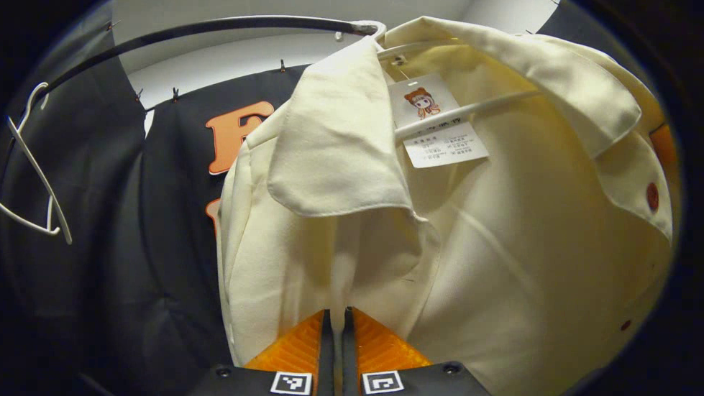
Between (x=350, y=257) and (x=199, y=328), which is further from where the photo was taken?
(x=199, y=328)

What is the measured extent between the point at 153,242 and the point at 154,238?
1.8 centimetres

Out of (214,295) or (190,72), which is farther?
(190,72)

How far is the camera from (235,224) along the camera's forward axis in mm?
155

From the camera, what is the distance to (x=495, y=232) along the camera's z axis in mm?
144

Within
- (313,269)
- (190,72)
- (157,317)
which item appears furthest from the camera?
(190,72)

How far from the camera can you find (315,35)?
1.578 metres

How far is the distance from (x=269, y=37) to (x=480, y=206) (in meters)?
2.252

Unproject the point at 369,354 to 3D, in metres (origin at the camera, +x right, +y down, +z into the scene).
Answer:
(0.010, 0.084, 0.085)

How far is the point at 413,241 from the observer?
15.0cm

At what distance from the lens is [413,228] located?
14.9 centimetres

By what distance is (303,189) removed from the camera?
11.4cm

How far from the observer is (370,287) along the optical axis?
0.145m

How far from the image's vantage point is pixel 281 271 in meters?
0.138

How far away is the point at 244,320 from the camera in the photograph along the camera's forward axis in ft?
0.400

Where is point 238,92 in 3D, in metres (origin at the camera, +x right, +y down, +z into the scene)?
(-0.488, -0.536, 0.825)

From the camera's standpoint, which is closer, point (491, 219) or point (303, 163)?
point (303, 163)

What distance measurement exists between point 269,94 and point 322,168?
3.009ft

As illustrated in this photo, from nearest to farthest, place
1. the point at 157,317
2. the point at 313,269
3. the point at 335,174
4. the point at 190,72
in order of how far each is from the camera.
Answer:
1. the point at 335,174
2. the point at 313,269
3. the point at 157,317
4. the point at 190,72

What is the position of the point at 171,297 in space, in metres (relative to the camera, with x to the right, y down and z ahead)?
(-0.559, 0.354, 0.488)

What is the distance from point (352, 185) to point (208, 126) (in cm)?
89.3

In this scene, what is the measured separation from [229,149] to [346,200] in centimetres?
74.9

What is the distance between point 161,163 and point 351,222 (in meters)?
0.914
